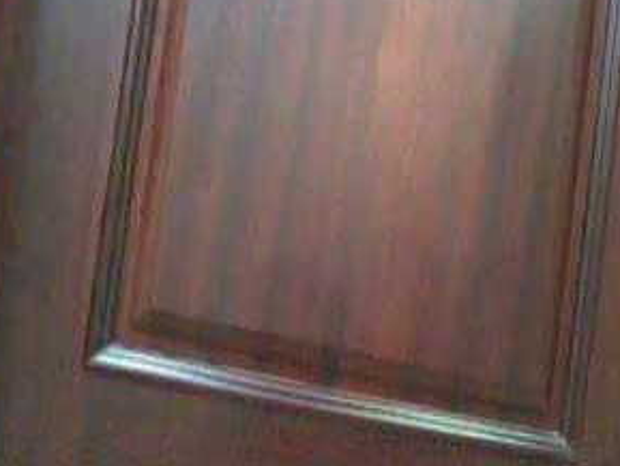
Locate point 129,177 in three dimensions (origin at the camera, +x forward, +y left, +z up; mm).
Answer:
(625, 152, 34)

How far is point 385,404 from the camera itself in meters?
0.610

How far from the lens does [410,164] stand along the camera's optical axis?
0.631 m

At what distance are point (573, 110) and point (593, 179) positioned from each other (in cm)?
5.1

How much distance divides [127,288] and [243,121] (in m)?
0.146

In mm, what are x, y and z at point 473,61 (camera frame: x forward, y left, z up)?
(639, -149, 117)

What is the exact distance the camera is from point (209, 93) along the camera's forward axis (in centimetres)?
63.3

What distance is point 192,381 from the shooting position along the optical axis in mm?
608

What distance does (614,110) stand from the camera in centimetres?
63.5

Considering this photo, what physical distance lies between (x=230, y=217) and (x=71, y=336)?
15.1cm

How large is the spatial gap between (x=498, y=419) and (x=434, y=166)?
0.594ft

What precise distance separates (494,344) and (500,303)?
0.028m

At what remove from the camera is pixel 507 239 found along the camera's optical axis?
0.625 meters

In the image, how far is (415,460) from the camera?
604mm

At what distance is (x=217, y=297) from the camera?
0.618 metres

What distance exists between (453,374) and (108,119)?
0.342 m

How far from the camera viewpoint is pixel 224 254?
2.039ft

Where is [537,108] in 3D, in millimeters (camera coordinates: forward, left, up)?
(636, -209, 86)
